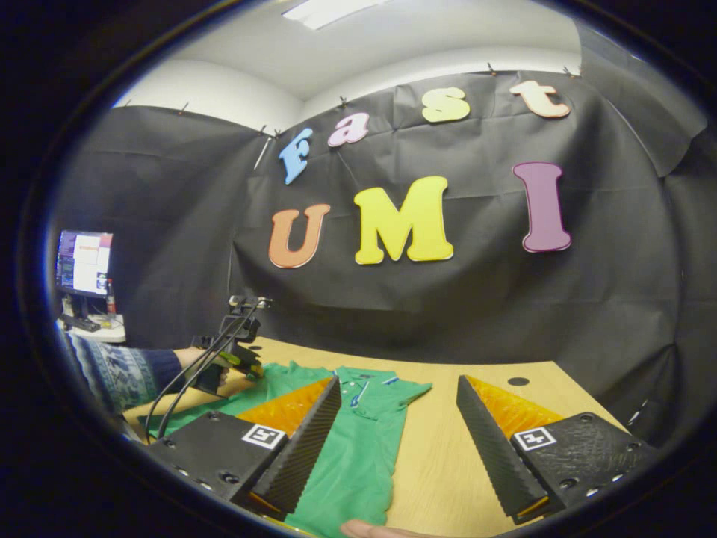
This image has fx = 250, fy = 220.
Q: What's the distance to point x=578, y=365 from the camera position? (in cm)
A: 41.2 cm
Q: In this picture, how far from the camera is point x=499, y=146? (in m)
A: 0.597 m
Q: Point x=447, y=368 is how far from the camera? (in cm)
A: 59.3 cm
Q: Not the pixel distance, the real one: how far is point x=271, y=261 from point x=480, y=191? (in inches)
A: 35.9 in
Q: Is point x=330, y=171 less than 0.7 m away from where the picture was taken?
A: No
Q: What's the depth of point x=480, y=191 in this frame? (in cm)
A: 63.4 cm
